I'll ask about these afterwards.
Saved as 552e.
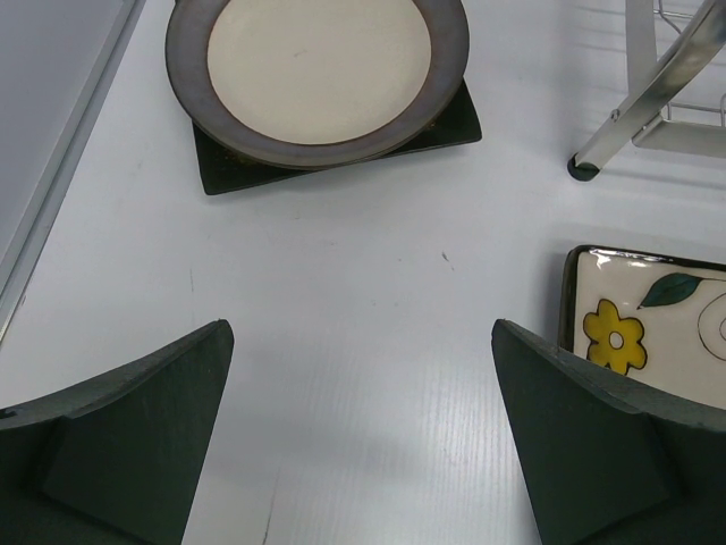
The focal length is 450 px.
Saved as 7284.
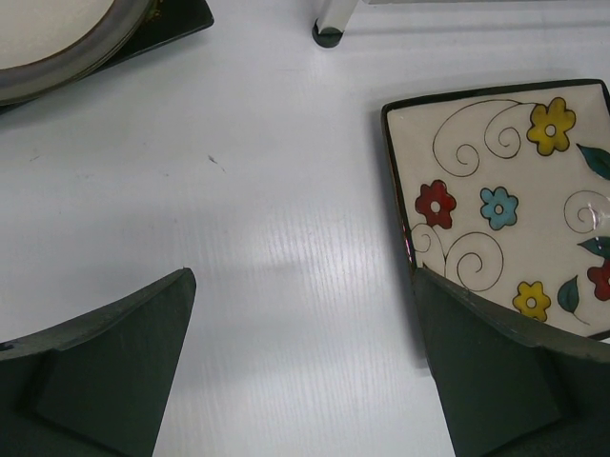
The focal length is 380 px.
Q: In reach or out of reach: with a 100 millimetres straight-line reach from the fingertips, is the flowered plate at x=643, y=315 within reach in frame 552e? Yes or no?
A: No
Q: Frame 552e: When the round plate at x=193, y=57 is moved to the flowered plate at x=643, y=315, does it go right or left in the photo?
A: Right
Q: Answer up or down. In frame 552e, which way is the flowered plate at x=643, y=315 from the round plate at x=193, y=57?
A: Down
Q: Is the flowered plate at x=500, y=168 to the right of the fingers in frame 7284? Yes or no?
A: Yes
